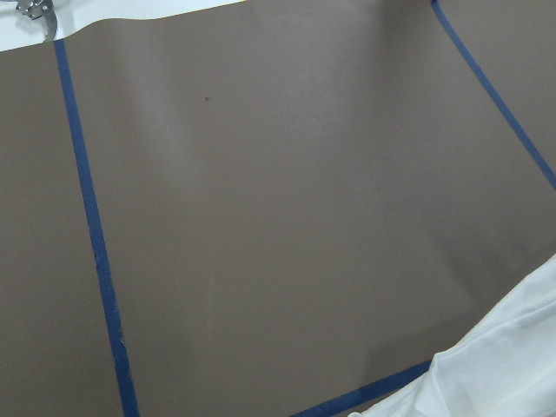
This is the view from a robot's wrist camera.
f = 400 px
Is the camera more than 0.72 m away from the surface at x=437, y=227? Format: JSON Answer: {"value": false}
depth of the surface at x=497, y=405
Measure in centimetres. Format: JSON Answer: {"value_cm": 28.4}
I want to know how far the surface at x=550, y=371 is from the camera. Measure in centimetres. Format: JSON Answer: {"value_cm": 29.4}
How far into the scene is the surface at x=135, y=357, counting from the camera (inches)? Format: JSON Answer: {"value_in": 11.4}
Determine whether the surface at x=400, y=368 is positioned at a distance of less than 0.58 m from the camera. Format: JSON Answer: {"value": true}
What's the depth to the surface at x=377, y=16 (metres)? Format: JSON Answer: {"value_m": 0.441}
